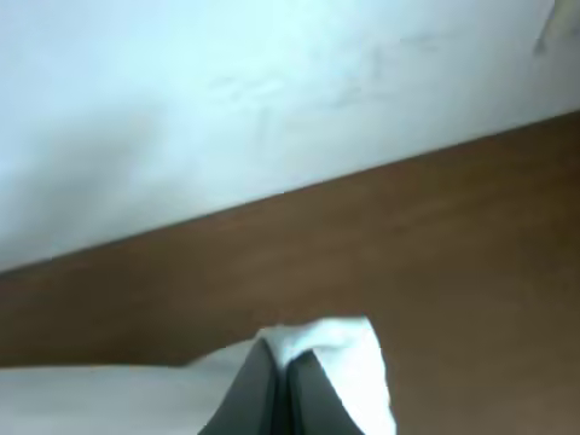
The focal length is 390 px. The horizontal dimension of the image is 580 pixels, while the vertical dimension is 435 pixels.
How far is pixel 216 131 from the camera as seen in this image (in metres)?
0.45

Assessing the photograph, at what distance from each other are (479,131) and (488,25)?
0.18 metres

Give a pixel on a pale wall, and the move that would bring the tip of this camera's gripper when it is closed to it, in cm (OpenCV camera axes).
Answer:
(201, 110), offset (-9.3, -15.0, 32.6)

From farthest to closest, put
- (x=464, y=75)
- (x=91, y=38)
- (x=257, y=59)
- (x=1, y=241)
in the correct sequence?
(x=1, y=241) → (x=464, y=75) → (x=257, y=59) → (x=91, y=38)

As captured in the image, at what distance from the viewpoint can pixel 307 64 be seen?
0.41 metres

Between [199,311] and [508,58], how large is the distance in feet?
1.57

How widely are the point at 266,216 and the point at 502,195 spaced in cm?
30.5

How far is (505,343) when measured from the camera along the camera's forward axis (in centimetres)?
41.5

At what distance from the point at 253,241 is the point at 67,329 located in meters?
0.26

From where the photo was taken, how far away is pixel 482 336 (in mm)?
421

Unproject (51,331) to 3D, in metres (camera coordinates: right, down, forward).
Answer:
(-0.305, 0.146, 0.490)

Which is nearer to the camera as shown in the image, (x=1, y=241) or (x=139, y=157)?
(x=139, y=157)

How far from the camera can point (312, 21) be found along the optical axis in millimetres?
367

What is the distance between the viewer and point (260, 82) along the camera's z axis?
0.41 metres

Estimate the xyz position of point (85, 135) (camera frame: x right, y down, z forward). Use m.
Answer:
(-0.218, -0.087, 0.411)

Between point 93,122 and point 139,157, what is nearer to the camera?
point 93,122

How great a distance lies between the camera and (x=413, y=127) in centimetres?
52.9

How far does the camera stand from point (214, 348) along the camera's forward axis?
45.3 centimetres
